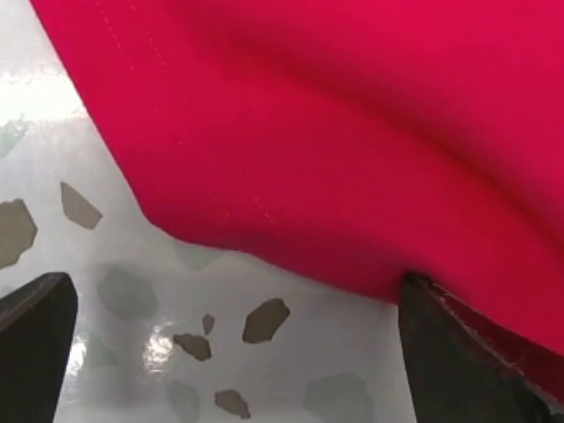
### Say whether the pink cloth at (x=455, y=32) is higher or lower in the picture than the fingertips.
Higher.

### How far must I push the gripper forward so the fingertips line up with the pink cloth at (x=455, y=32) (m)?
Around 0.045 m.

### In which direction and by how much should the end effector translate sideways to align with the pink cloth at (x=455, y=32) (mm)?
Right: 52 mm.

